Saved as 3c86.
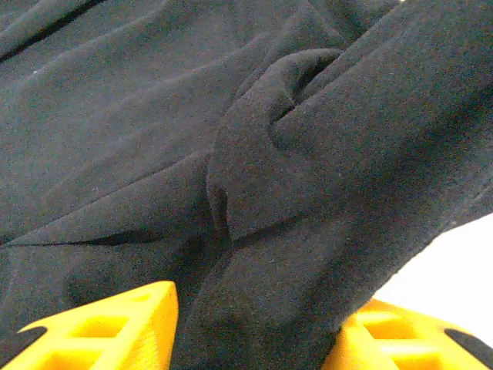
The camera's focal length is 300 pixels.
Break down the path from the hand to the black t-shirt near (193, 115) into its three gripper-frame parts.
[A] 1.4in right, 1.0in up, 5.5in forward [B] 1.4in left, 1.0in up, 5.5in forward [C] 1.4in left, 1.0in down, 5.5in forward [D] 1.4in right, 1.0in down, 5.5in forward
[B]
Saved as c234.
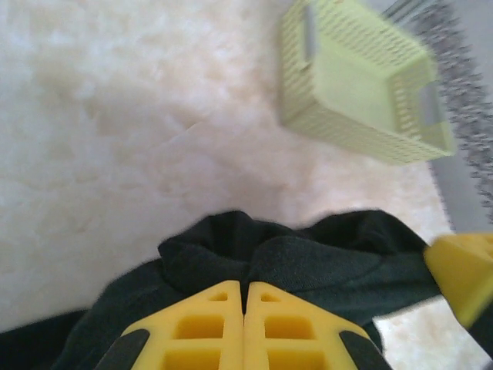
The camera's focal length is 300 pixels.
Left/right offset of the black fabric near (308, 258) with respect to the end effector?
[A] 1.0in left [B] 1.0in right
[B]
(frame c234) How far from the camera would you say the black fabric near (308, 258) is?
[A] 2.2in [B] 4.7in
[B]
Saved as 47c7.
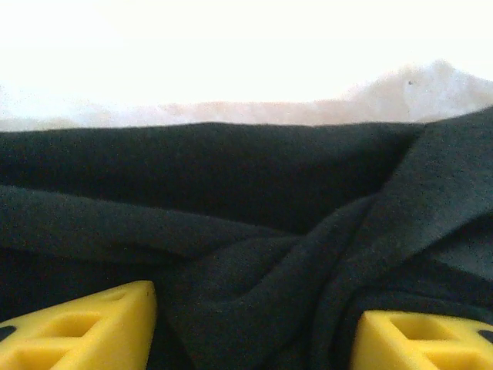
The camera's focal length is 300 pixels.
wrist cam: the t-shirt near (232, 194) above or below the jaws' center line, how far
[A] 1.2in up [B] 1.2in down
[A]
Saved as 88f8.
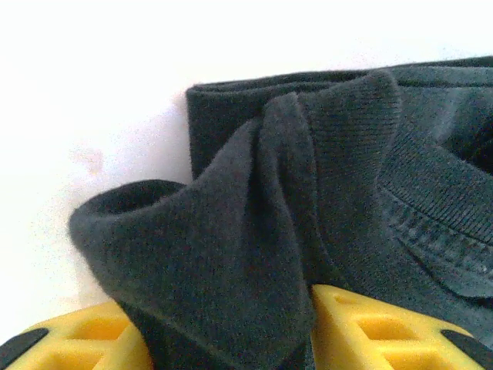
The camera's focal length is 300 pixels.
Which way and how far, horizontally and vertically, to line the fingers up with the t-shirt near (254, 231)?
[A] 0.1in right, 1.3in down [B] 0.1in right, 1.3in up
[B]
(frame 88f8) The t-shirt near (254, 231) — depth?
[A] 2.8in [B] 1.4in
[A]
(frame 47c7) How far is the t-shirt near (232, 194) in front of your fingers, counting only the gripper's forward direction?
0.5in
